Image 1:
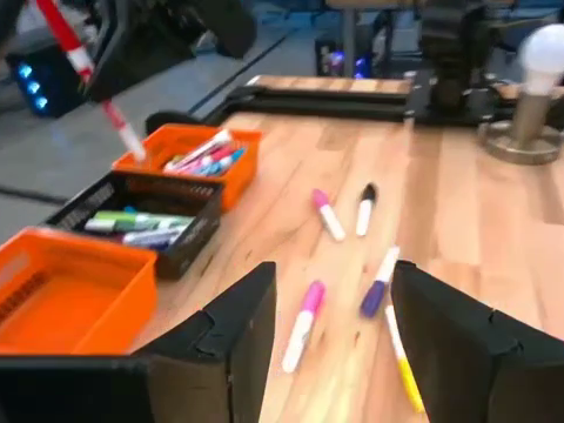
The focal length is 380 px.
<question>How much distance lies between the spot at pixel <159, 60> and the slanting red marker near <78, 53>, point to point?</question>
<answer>0.056 metres</answer>
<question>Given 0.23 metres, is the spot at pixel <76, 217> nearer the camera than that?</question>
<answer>No</answer>
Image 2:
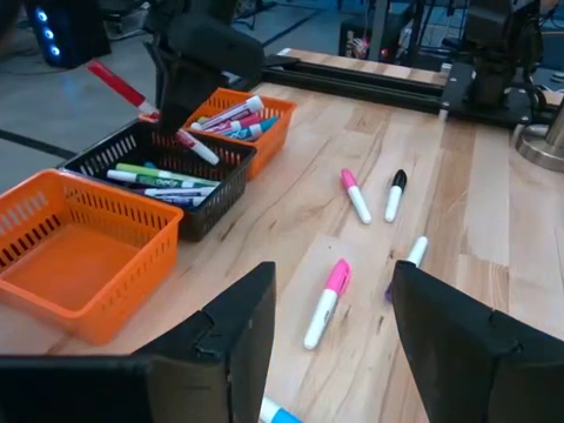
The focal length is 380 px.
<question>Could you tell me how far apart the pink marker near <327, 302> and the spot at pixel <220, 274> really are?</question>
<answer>0.097 metres</answer>
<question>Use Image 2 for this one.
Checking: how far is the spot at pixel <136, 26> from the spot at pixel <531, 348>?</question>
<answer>4.438 metres</answer>
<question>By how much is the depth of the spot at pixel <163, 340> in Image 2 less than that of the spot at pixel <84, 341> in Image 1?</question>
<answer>0.199 metres</answer>
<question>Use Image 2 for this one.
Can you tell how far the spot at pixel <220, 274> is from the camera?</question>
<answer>0.331 metres</answer>
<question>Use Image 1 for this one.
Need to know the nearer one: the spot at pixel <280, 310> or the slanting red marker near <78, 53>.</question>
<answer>The slanting red marker near <78, 53></answer>
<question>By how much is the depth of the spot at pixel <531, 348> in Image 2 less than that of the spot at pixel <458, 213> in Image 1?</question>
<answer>0.346 metres</answer>
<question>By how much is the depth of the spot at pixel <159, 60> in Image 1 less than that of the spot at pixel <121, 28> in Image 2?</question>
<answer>3.503 metres</answer>
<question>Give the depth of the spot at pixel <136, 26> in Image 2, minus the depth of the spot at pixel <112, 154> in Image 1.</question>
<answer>1.296 metres</answer>
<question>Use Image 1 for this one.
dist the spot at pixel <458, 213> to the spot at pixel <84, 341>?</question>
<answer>0.367 metres</answer>
